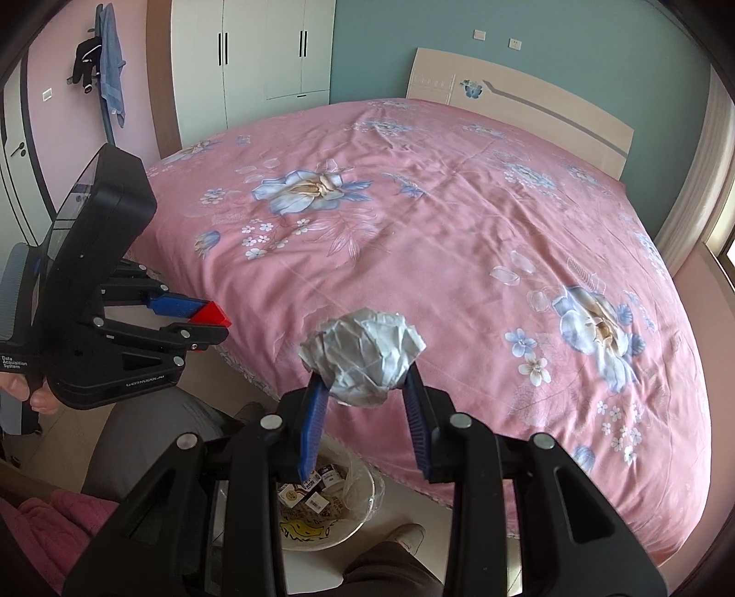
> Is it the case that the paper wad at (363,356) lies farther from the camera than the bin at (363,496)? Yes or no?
no
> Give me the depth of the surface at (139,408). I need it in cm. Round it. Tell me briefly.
I'd estimate 28 cm.
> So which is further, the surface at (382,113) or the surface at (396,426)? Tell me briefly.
The surface at (382,113) is deeper.
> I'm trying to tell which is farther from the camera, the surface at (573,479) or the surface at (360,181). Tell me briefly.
Looks like the surface at (360,181).
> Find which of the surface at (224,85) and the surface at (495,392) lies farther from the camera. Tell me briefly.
Looks like the surface at (224,85).
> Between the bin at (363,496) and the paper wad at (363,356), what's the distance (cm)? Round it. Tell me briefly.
~43 cm
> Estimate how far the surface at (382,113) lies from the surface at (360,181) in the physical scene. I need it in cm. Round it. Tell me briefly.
I get 100 cm.
